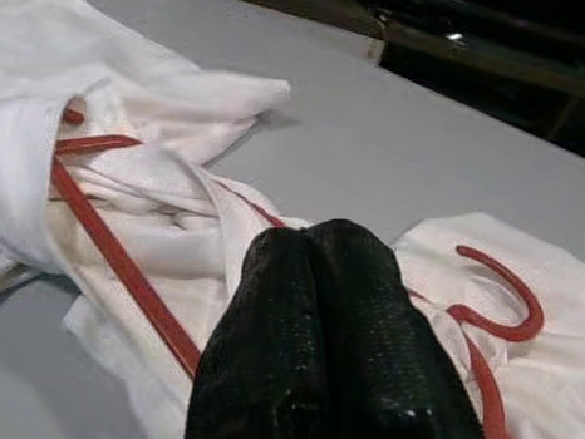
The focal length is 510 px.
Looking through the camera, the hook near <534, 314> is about 25.9 cm away.
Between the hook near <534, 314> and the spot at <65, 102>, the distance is 24.7 cm.
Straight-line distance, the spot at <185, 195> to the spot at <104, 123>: 8.4 cm.
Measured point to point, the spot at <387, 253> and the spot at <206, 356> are 3.3 cm apart.
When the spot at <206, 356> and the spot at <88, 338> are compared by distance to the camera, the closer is the spot at <206, 356>.
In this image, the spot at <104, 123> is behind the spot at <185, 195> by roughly 4.8 cm.
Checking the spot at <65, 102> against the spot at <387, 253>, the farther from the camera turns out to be the spot at <65, 102>.
